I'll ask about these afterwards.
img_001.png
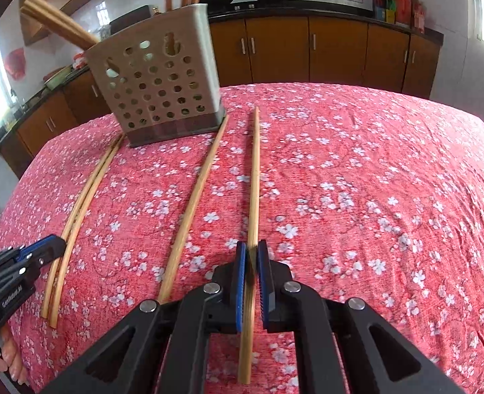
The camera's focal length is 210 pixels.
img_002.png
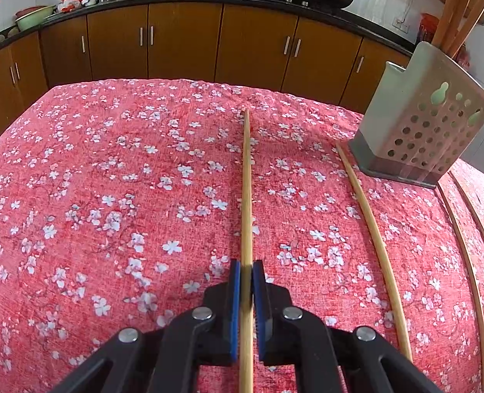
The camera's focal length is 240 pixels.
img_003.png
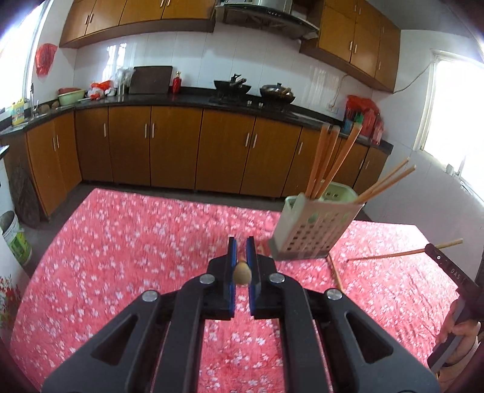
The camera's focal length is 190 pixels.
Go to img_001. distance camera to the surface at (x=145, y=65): 16cm
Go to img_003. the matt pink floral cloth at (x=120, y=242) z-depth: 28cm
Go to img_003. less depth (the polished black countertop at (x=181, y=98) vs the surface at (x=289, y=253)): the surface at (x=289, y=253)
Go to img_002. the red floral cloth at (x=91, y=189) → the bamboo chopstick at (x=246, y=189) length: 12cm
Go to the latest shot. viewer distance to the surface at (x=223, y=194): 165cm
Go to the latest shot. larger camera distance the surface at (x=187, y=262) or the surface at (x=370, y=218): the surface at (x=370, y=218)
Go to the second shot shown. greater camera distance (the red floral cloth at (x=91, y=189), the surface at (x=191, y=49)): the surface at (x=191, y=49)
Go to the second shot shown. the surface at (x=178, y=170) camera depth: 18cm
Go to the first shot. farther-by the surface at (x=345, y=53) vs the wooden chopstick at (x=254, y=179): 82cm
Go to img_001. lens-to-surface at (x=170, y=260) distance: 13cm
